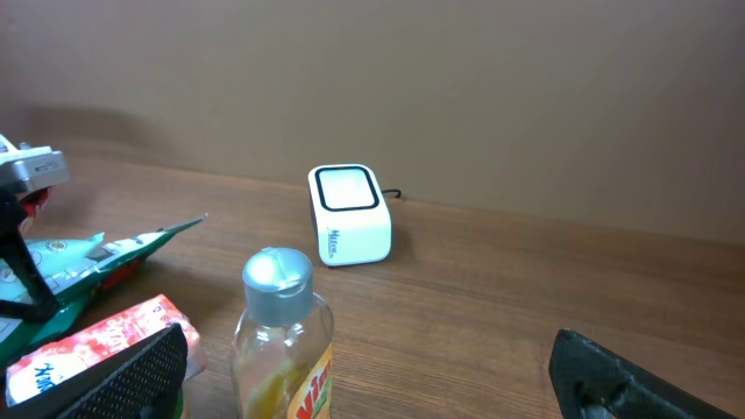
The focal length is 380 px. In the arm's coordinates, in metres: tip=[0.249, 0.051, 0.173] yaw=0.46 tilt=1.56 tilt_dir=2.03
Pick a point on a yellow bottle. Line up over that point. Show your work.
Yellow bottle: pixel (281, 354)
Spot straight below the gripper: below the image
Offset right in the image ≈ -0.037 m
Offset up in the image ≈ 0.058 m
Image right, in the arm's axes = (cos(yaw), sin(yaw)) = (cos(0.46), sin(0.46)) = (0.896, 0.444)
Image up, in the arm's axes = (-sin(yaw), cos(yaw)) = (-0.444, 0.896)
Move = offset right × image right + offset up × image up = -0.037 × (0.896, 0.444) + 0.058 × (-0.444, 0.896) = (-0.059, 0.036) m
Target = tip + move = (0.249, 0.051) + (-0.059, 0.036) = (0.190, 0.087) m
Length of the move = √((-0.059)² + 0.036²) = 0.069 m
Lined up before moving (within 0.02 m)? 0.069 ≥ 0.02, so no
